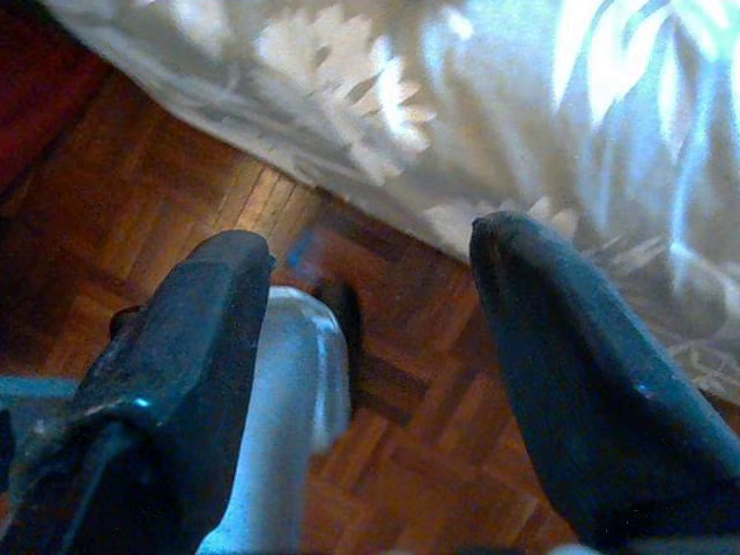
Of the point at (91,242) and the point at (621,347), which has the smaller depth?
Looks like the point at (621,347).
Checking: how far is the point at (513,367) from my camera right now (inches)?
Close to 3.3 inches.
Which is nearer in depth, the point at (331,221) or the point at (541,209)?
Should be the point at (541,209).
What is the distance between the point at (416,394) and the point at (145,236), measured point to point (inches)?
Approximately 17.8 inches.
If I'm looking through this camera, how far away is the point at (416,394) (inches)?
Its depth is about 26.9 inches.
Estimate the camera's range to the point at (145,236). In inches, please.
Its depth is about 26.2 inches.
